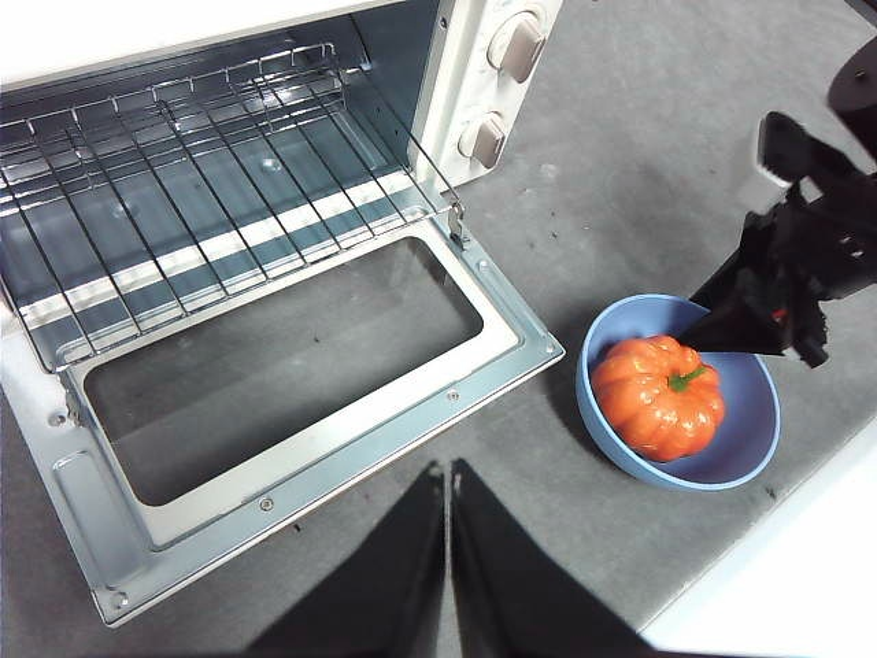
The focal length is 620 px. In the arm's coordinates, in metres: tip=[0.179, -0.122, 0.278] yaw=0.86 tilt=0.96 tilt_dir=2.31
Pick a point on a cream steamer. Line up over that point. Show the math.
Cream steamer: pixel (466, 56)
Going straight down, the gripper lands at: (367, 650)
Gap right in the picture ~ 0.025 m
Gap up in the picture ~ 0.291 m
Picture right, in the arm's axes = (cos(yaw), sin(yaw)) = (cos(0.86), sin(0.86)) = (0.652, 0.758)
Picture up, in the arm's axes = (-sin(yaw), cos(yaw)) = (-0.758, 0.652)
Move = gap right * picture right + gap up * picture up = 0.025 * (0.652, 0.758) + 0.291 * (-0.758, 0.652) = (-0.204, 0.209) m
Target = tip + move = (0.179, -0.122) + (-0.204, 0.209) = (-0.025, 0.087) m
Length of the move = sqrt((-0.204)**2 + 0.209**2) = 0.292 m
Lined up before moving (within 0.02 m)? 0.292 >= 0.02, so no
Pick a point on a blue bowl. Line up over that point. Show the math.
Blue bowl: pixel (752, 439)
Going straight down, the gripper lands at: (367, 650)
Gap right in the picture ~ 0.235 m
Gap up in the picture ~ 0.122 m
Picture right, in the arm's axes = (cos(yaw), sin(yaw)) = (cos(0.86), sin(0.86)) = (0.652, 0.758)
Picture up, in the arm's axes = (-sin(yaw), cos(yaw)) = (-0.758, 0.652)
Move = gap right * picture right + gap up * picture up = 0.235 * (0.652, 0.758) + 0.122 * (-0.758, 0.652) = (0.061, 0.258) m
Target = tip + move = (0.179, -0.122) + (0.061, 0.258) = (0.240, 0.136) m
Length of the move = sqrt(0.061**2 + 0.258**2) = 0.265 m
Lined up before moving (within 0.02 m)? 0.265 >= 0.02, so no
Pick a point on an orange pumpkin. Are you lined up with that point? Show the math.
Orange pumpkin: pixel (661, 395)
Going straight down, the gripper lands at: (367, 650)
Gap right in the picture ~ 0.172 m
Gap up in the picture ~ 0.142 m
Picture right, in the arm's axes = (cos(yaw), sin(yaw)) = (cos(0.86), sin(0.86)) = (0.652, 0.758)
Picture up, in the arm's axes = (-sin(yaw), cos(yaw)) = (-0.758, 0.652)
Move = gap right * picture right + gap up * picture up = 0.172 * (0.652, 0.758) + 0.142 * (-0.758, 0.652) = (0.005, 0.223) m
Target = tip + move = (0.179, -0.122) + (0.005, 0.223) = (0.184, 0.101) m
Length of the move = sqrt(0.005**2 + 0.223**2) = 0.223 m
Lined up (within 0.02 m)? 0.223 >= 0.02, so no
